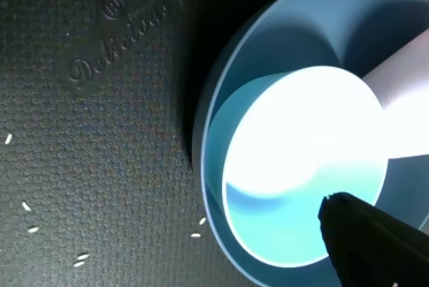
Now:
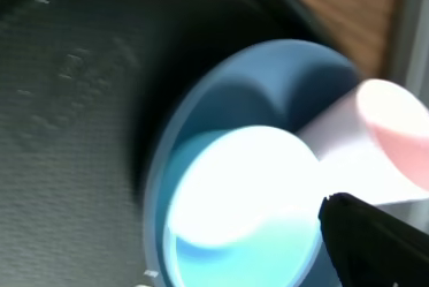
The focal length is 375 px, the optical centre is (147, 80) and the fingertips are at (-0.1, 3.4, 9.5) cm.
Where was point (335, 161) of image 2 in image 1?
[407, 104]
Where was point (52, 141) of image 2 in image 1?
[98, 85]
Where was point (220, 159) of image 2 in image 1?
[274, 105]
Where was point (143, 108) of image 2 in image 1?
[190, 52]
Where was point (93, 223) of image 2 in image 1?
[143, 169]
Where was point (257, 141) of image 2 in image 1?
[317, 82]
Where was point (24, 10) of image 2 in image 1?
out of view
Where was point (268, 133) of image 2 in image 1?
[330, 74]
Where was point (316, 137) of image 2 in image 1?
[384, 80]
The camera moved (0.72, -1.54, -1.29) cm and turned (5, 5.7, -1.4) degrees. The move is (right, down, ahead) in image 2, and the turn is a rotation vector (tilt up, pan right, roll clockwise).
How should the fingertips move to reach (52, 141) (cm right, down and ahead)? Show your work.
Match in image 1: (98, 85)
Lens distortion: small
Without the rotation = (98, 85) rotated by (-5, -5.7, 1.4) degrees = (59, 117)
Parallax in y = 117 - 141 = -24 px
Pixels from centre = 117 - 80 = 37 px
Depth = (focal length × move down - pixels from centre × move ahead) / parallax = (375 × (-1.54) - 37 × (-1.29)) / (-24) = (-577.5 - (-47.73)) / (-24) = -529.77 / (-24) = 22.1 cm
Right of the camera = (x - centre x) × depth / focal length = (52 - 147) × 22.1 / 375 = -5.6 cm
Down from the camera = (y - centre y) × depth / focal length = (141 - 80) × 22.1 / 375 = 3.6 cm
From the fingertips = (right, down, depth) - fingertips = (-5.6, 3.6, 22.1) - (-0.1, 3.4, 9.5) = (-5.5, 0.2, 12.6) cm
Between the fingers? no
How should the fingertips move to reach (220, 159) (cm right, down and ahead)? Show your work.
Match in image 1: (274, 105)
Lens distortion: small
Without the rotation = (274, 105) rotated by (-5, -5.7, 1.4) degrees = (234, 140)
Parallax in y = 140 - 159 = -19 px
Pixels from centre = 140 - 80 = 60 px
Depth = (focal length × move down - pixels from centre × move ahead) / parallax = (375 × (-1.54) - 60 × (-1.29)) / (-19) = (-577.5 - (-77.4)) / (-19) = -500.1 / (-19) = 26.3 cm
Right of the camera = (x - centre x) × depth / focal length = (220 - 147) × 26.3 / 375 = 5.1 cm
Down from the camera = (y - centre y) × depth / focal length = (159 - 80) × 26.3 / 375 = 5.5 cm
From the fingertips = (right, down, depth) - fingertips = (5.1, 5.5, 26.3) - (-0.1, 3.4, 9.5) = (5.2, 2.1, 16.8) cm
Between the fingers? no
